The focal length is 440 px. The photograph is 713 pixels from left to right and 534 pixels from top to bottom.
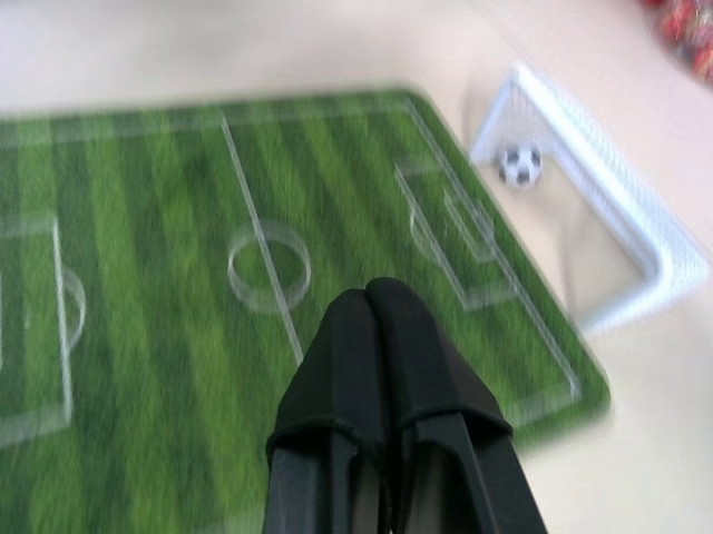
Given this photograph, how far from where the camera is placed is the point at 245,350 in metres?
0.160

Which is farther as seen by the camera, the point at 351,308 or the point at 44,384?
the point at 44,384

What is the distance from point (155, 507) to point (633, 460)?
0.559ft

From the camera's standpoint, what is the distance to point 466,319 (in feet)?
0.605

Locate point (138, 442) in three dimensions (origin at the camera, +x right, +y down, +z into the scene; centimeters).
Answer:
(-6.7, 5.6, 13.8)

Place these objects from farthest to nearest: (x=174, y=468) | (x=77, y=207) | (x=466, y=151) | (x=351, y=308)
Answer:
(x=466, y=151) > (x=77, y=207) > (x=174, y=468) > (x=351, y=308)

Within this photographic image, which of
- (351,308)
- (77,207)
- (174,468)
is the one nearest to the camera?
(351,308)

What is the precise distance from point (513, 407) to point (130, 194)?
17.9cm

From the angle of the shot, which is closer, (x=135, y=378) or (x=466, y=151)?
(x=135, y=378)

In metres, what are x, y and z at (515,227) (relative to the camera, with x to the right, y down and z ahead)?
(0.084, -0.020, 0.224)

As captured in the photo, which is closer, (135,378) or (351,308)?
(351,308)

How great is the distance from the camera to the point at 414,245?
20.1 centimetres

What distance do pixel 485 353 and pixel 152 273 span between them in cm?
13.5

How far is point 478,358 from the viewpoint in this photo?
17.6 centimetres

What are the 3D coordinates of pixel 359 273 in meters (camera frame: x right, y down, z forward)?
(0.004, 0.003, 0.188)

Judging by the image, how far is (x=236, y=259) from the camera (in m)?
0.180

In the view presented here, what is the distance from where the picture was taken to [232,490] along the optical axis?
0.446 ft

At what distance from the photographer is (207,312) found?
166 mm

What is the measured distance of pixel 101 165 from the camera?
0.632 ft

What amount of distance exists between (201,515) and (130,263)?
0.312 ft

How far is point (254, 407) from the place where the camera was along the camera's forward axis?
0.493 feet

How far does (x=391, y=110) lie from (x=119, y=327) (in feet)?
0.581
